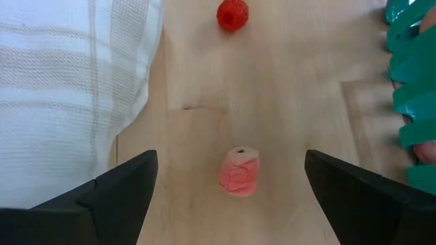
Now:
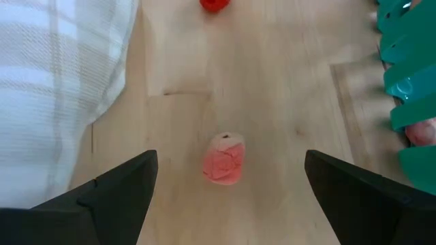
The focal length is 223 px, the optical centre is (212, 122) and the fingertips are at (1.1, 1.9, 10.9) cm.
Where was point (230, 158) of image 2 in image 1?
[246, 172]
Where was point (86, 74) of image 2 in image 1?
[117, 93]
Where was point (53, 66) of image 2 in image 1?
[92, 88]
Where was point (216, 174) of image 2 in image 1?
[233, 186]
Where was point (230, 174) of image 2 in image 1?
[246, 187]
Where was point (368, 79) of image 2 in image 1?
[378, 97]
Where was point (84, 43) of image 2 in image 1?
[116, 65]
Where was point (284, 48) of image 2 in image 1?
[296, 66]
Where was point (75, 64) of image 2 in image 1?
[109, 85]
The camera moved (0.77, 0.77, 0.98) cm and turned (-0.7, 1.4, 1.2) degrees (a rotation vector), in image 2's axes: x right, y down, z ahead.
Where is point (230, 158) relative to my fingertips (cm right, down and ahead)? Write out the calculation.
Match in image 1: (246, 172)
Lens distortion: small
Corrected for the turn = (246, 172) rotated by (0.7, -1.4, -1.2) degrees = (241, 168)
Parallax in x = 241 - 230 = 11 px
Pixels from centre = 241 - 212 = 29 px
Depth = (focal length * move right - pixels from centre * move ahead) / parallax = (223 * 0.77 - 29 * 0.98) / 11 = (171.71 - 28.42) / 11 = 143.29 / 11 = 13.0 cm
Right of the camera = (x - centre x) * depth / focal length = (230 - 212) * 13.0 / 223 = 1.0 cm
Down from the camera = (y - centre y) * depth / focal length = (158 - 122) * 13.0 / 223 = 2.1 cm
From the fingertips = (right, down, depth) - fingertips = (1.0, 2.1, 13.0) - (1.1, 1.9, 10.9) = (-0.1, 0.2, 2.1) cm
Between the fingers? no
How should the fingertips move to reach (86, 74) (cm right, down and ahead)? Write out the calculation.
Match in image 1: (117, 93)
Lens distortion: small
Corrected for the turn = (117, 93) rotated by (0.7, -1.4, -1.2) degrees = (110, 92)
Parallax in x = 110 - 86 = 24 px
Pixels from centre = 110 - 212 = -102 px
Depth = (focal length * move right - pixels from centre * move ahead) / parallax = (223 * 0.77 - (-102) * 0.98) / 24 = (171.71 - (-99.96)) / 24 = 271.67 / 24 = 11.3 cm
Right of the camera = (x - centre x) * depth / focal length = (86 - 212) * 11.3 / 223 = -6.4 cm
Down from the camera = (y - centre y) * depth / focal length = (74 - 122) * 11.3 / 223 = -2.4 cm
From the fingertips = (right, down, depth) - fingertips = (-6.4, -2.4, 11.3) - (1.1, 1.9, 10.9) = (-7.5, -4.3, 0.4) cm
Between the fingers? no
